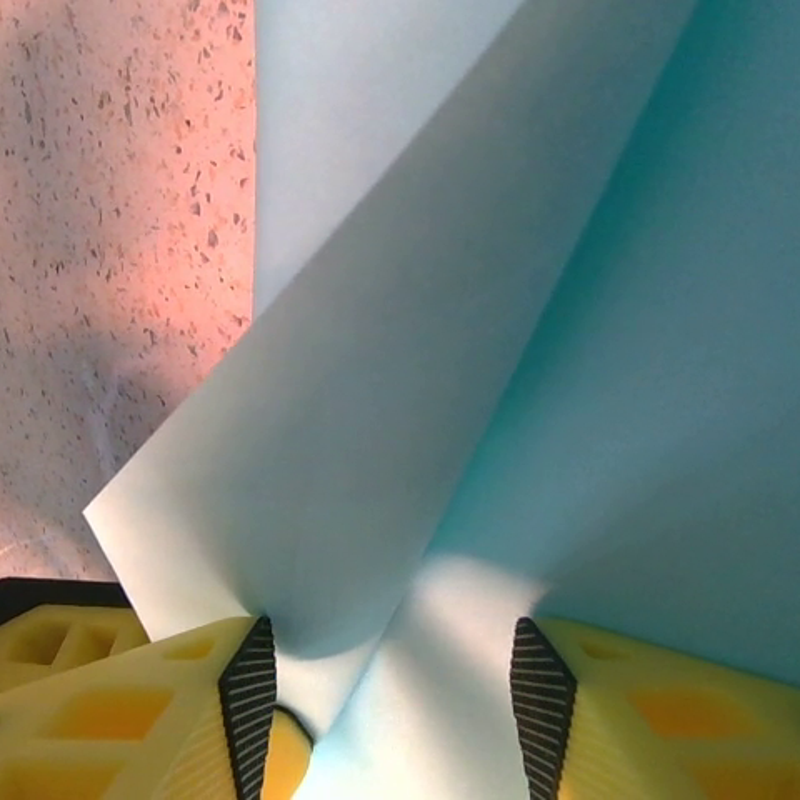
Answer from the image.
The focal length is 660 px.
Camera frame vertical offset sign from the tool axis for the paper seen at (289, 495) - Up
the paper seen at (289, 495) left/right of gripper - Left
